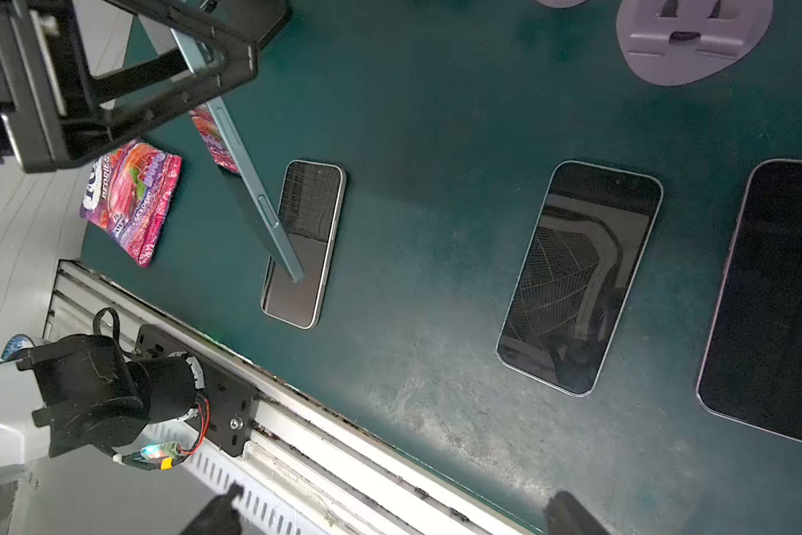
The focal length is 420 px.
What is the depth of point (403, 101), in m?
0.37
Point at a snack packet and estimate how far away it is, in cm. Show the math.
Location: (134, 175)
Opposite edges: (113, 237), (146, 143)
Size in pixels = sqrt((146 - 113)^2 + (237 - 143)^2) = 100 px
True size ≈ 11.8 cm
Distance = focal length * true size / size in pixels = 420 * 11.8 / 100 = 49.6 cm
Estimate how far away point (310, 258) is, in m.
0.40
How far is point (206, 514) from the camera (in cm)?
8.4
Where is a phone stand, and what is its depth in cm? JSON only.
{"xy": [695, 12], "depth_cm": 23.3}
